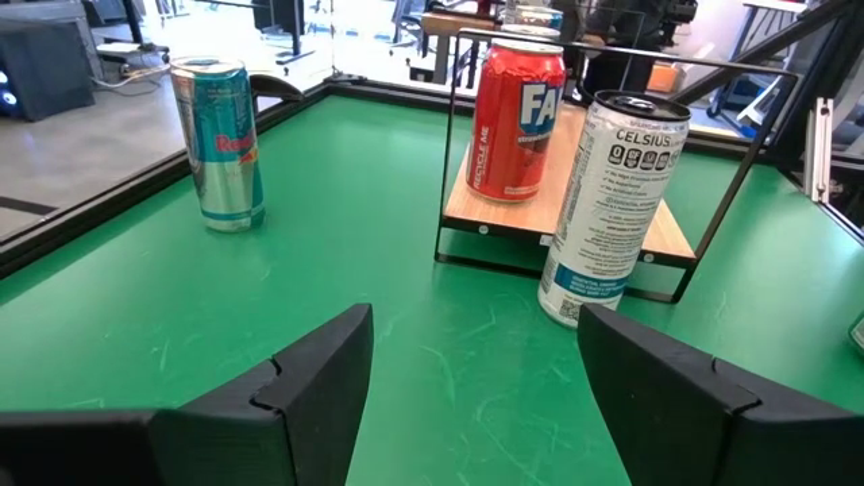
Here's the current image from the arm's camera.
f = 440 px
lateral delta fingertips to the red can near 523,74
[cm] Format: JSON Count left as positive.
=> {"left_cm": -5}
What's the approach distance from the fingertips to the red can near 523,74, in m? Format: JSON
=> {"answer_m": 0.23}
